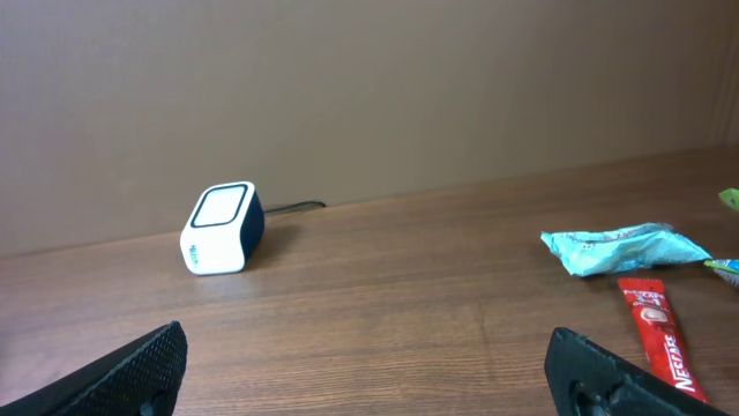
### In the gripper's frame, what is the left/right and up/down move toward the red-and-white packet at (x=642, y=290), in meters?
0.244 right, 0.133 down

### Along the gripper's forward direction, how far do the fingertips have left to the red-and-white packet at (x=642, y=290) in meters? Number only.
0.199

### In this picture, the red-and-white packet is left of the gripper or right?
right

